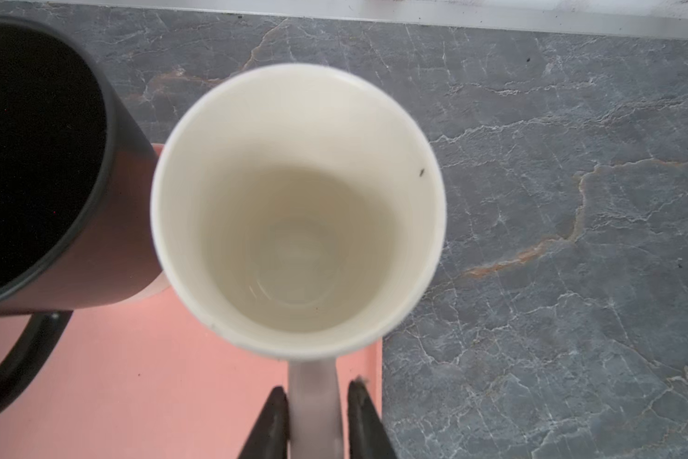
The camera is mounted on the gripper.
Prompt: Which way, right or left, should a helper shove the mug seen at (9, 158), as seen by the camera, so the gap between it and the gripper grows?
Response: left

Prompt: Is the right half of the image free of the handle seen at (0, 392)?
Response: yes

